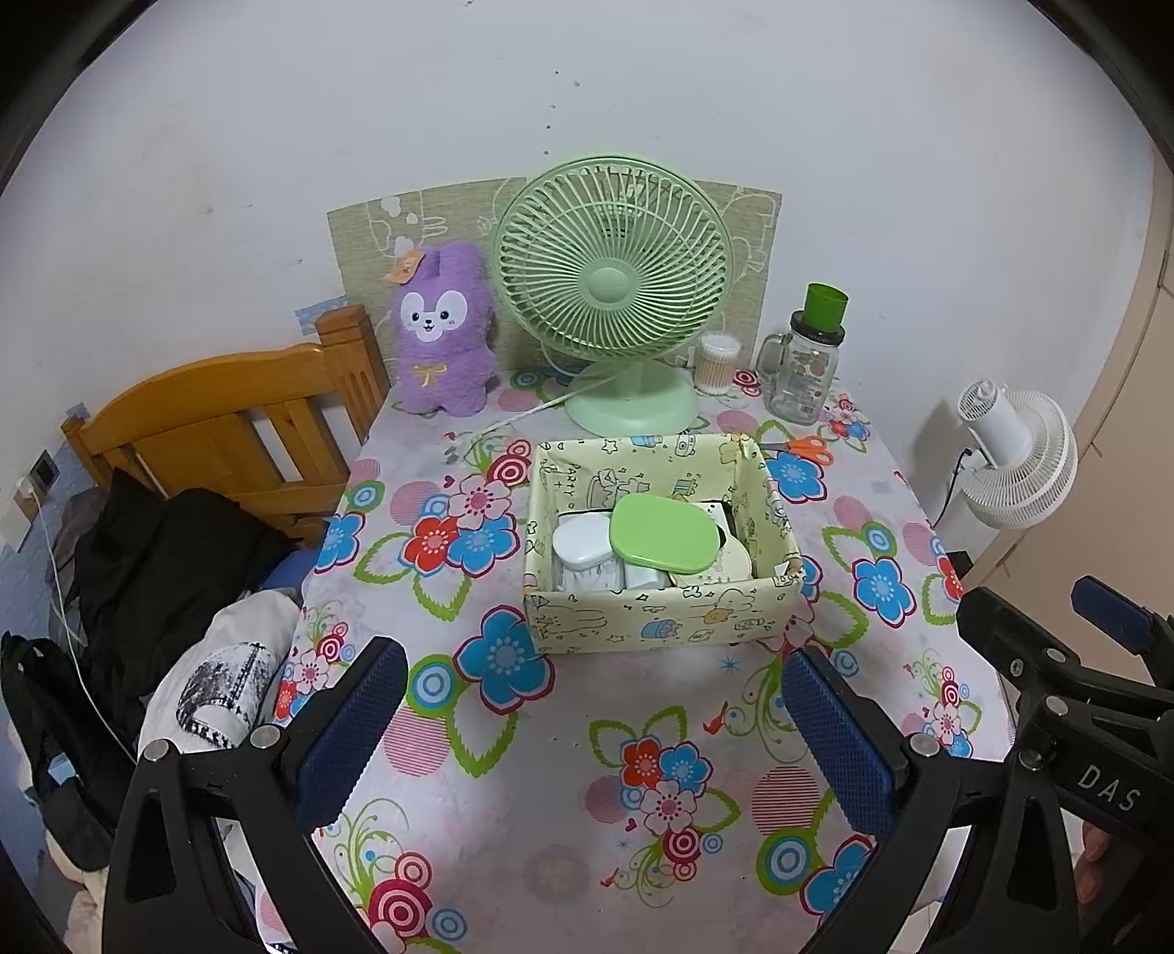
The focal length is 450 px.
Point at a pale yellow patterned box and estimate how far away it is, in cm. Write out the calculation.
Position in the image: (572, 475)
Endpoints: (655, 437), (667, 646)
Apparent size = sqrt((667 - 655)^2 + (646 - 437)^2) = 209 px
Physical size: about 17.3 cm
Distance from the camera = focal length * physical size / apparent size = 450 * 17.3 / 209 = 37.2 cm
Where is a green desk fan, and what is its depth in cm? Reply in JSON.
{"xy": [613, 256], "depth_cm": 32.2}
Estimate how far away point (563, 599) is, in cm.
28.4
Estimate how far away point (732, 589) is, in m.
0.28
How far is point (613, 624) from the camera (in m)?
0.31
